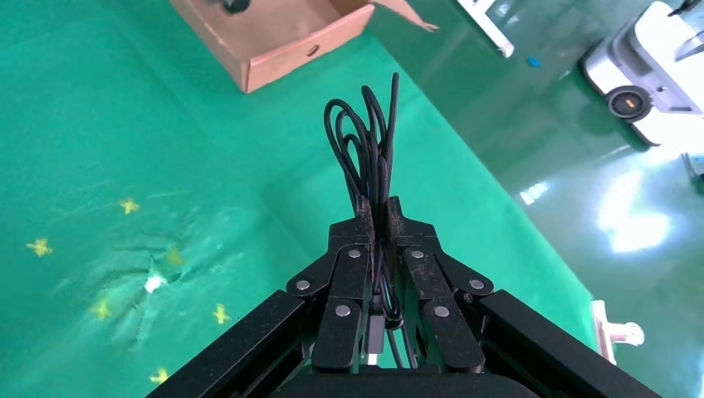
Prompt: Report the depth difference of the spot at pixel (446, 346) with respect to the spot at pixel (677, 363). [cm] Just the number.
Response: -143.1

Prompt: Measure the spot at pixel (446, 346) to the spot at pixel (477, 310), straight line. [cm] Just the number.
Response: 2.3

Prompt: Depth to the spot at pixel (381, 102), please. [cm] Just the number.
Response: 43.7

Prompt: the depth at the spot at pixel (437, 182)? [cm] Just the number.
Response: 43.0

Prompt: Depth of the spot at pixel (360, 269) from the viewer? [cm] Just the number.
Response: 10.7

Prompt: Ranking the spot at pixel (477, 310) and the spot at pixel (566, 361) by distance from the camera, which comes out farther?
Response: spot at pixel (477, 310)

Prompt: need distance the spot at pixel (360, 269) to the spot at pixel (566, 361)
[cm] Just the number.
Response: 5.5

